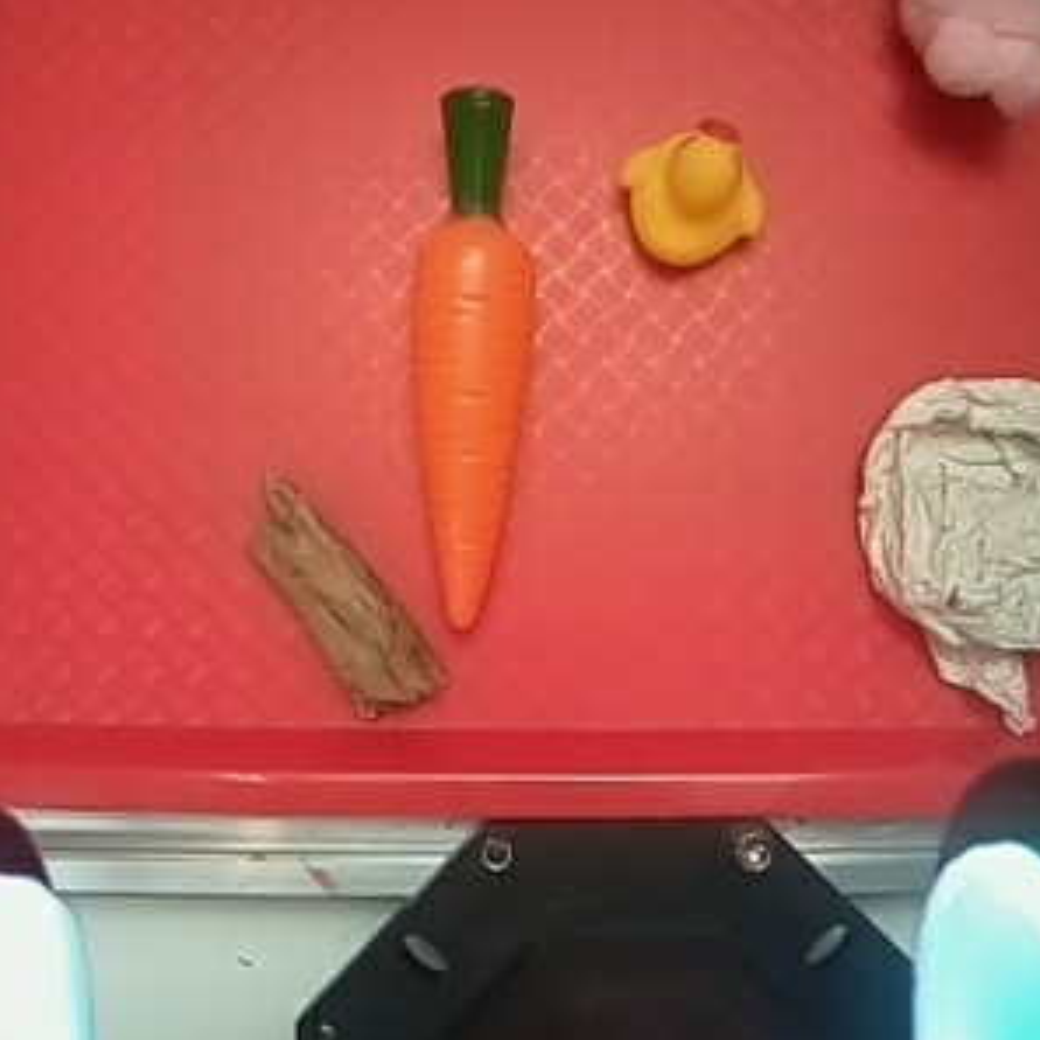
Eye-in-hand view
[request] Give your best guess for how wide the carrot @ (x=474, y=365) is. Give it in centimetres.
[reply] In reality, the carrot @ (x=474, y=365) is 2.8cm wide.
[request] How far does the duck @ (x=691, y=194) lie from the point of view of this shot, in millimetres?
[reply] From where the picture was taken, the duck @ (x=691, y=194) is about 280mm away.
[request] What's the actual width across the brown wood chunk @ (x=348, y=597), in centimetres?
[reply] Width-wise, the brown wood chunk @ (x=348, y=597) comes in at 2.1cm.
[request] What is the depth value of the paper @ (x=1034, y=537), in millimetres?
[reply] The paper @ (x=1034, y=537) lies at roughly 260mm from the camera.
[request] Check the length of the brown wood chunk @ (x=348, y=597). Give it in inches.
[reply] Lengthwise, the brown wood chunk @ (x=348, y=597) comes in at around 2.5in.
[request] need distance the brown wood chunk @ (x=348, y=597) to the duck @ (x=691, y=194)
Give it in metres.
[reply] The distance separating the brown wood chunk @ (x=348, y=597) and the duck @ (x=691, y=194) is roughly 0.128m.
